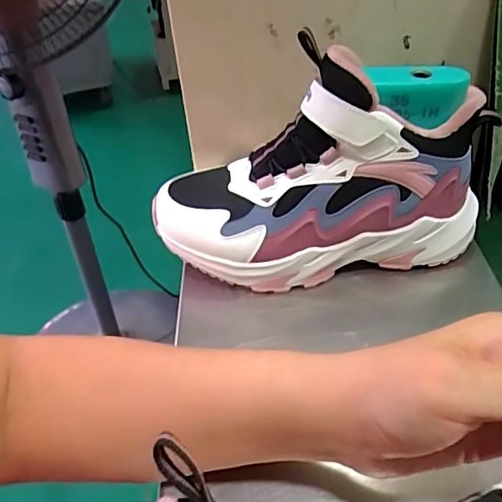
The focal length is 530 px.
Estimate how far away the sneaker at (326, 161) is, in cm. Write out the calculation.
Edges: (150, 204), (479, 204)
Actual span across the line of sight ≈ 23.6 cm
Span in pixels = 479 − 150 = 329 px
Distance from the camera = focal length × actual span / span in pixels = 530 × 23.6 / 329 = 38.0 cm
